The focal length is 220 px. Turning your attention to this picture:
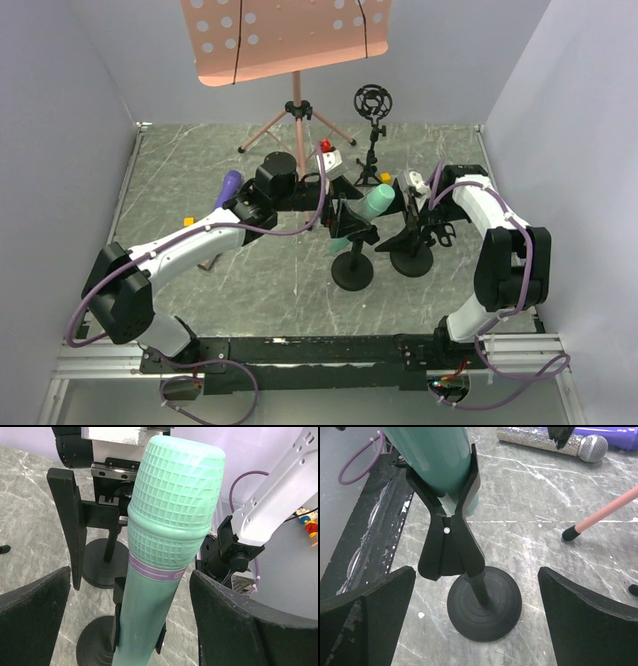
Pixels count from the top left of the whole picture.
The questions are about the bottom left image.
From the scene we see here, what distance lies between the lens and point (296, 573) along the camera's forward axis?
607mm

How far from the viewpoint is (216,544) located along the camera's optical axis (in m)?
0.572

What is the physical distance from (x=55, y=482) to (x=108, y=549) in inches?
9.24

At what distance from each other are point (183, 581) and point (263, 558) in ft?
0.841

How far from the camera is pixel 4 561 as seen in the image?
382 mm

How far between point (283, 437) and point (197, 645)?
1.768ft

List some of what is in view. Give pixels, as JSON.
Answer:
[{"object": "mint green mesh-headed microphone", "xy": [167, 541]}]

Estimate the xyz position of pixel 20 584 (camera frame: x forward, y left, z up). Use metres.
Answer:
(0.369, 0.254, -0.070)

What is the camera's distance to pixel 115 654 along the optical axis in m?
0.179

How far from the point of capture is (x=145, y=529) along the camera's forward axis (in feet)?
0.336

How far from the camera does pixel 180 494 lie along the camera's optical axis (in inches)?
3.69

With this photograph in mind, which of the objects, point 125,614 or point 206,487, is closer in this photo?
point 206,487

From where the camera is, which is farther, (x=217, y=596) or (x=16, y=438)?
(x=16, y=438)

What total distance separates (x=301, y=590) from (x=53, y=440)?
760 millimetres

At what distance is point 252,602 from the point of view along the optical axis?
0.094 metres

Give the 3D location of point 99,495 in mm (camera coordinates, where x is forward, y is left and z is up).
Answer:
(222, 63, 54)

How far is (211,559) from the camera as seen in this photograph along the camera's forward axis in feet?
1.613

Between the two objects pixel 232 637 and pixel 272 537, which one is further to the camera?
pixel 272 537
